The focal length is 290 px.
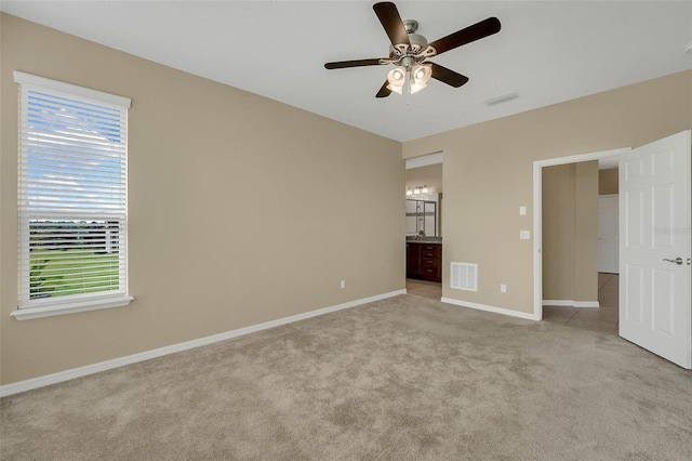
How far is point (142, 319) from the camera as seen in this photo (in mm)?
2799

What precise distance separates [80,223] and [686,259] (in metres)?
5.30

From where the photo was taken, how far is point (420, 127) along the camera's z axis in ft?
15.5

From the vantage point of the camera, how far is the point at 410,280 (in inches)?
272

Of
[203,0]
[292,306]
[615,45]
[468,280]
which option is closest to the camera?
[203,0]

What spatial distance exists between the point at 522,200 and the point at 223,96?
4083 millimetres

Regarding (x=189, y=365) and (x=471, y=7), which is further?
(x=189, y=365)

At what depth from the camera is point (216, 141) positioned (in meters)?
3.27

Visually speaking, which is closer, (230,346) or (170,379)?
(170,379)

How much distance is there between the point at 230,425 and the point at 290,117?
11.2 feet

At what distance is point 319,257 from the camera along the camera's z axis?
4262 millimetres

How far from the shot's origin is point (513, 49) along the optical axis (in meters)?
2.64

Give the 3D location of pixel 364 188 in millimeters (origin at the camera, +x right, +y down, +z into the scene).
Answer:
(316, -696, 4926)

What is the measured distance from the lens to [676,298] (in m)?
2.69

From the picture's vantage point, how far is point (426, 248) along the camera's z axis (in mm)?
6758

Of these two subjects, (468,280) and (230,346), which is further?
(468,280)

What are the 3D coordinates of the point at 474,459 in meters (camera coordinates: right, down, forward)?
(0.69, 1.24, 1.59)

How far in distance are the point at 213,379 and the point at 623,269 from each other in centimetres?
441

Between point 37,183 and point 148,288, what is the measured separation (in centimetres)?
119

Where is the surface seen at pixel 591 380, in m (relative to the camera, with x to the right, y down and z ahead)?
(2.01, 1.22, 2.40)

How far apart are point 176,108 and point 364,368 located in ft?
10.3

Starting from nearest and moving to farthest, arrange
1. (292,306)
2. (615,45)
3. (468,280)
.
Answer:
(615,45) → (292,306) → (468,280)

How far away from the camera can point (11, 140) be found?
2.23 m
